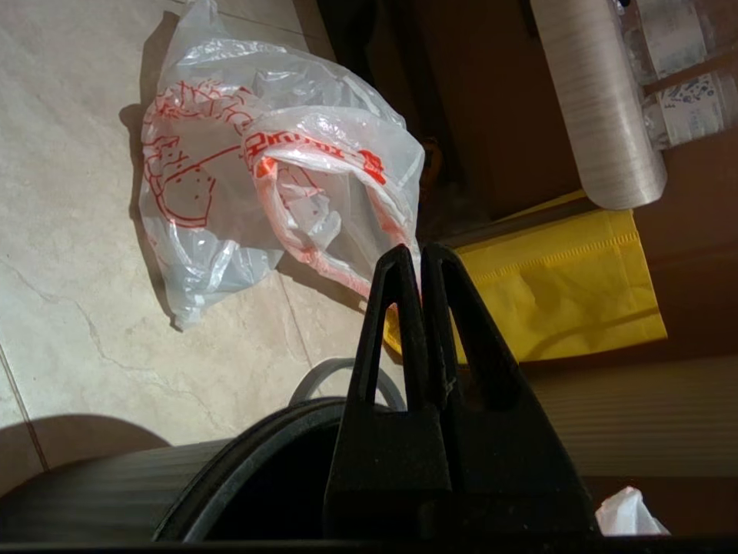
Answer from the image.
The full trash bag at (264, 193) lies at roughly 39 centimeters from the camera.
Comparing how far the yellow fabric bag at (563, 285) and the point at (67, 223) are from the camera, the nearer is the point at (67, 223).
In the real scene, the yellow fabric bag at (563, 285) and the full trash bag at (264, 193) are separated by 41 centimeters, point to point.
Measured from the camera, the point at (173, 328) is 48 centimeters away.
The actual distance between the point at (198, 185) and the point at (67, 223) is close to 11 centimeters.
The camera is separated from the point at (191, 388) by 48 centimeters.
